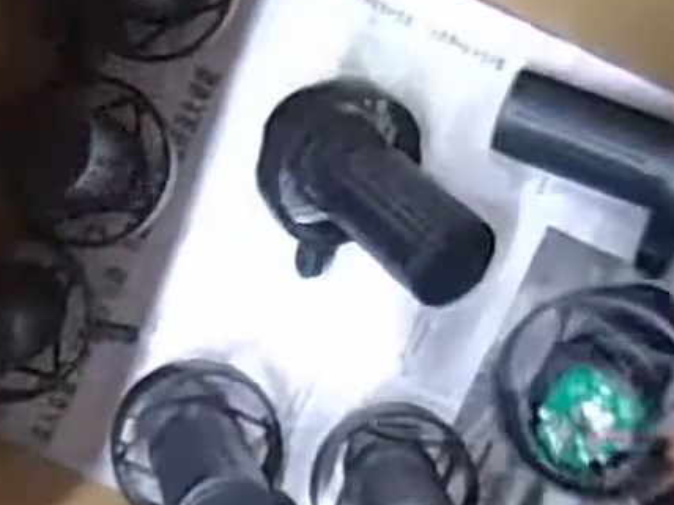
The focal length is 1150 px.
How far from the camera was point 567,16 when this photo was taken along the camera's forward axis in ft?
2.32

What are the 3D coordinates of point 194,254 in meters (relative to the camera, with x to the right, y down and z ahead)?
(-0.090, 0.001, 0.732)

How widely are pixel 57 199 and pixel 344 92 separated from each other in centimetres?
17.8

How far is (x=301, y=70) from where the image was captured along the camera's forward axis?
2.373 ft

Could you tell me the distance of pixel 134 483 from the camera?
680 millimetres

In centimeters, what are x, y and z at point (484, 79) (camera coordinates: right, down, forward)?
(9.1, -10.8, 71.6)

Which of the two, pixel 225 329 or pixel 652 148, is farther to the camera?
pixel 225 329

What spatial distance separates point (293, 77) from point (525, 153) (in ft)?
0.50

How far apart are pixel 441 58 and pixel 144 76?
0.602 ft

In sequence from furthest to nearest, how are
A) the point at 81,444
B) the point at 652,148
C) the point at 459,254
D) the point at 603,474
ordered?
the point at 81,444
the point at 652,148
the point at 459,254
the point at 603,474

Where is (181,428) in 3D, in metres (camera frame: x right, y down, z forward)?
(-0.090, 0.103, 0.671)

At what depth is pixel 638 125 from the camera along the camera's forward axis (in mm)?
679

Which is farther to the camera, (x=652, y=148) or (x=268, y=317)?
(x=268, y=317)

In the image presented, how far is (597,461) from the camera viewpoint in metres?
0.51

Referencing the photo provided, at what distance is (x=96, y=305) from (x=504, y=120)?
0.901 ft

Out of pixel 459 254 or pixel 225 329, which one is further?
pixel 225 329

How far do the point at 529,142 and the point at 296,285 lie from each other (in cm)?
17.5

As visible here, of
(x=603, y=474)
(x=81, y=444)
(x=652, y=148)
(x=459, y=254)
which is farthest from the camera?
(x=81, y=444)

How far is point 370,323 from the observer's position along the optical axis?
738 mm

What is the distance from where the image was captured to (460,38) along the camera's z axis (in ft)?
2.37

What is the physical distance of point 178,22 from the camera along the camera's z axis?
2.202 ft

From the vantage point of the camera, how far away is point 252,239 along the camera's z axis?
2.416 ft

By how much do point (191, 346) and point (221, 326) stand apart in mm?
23
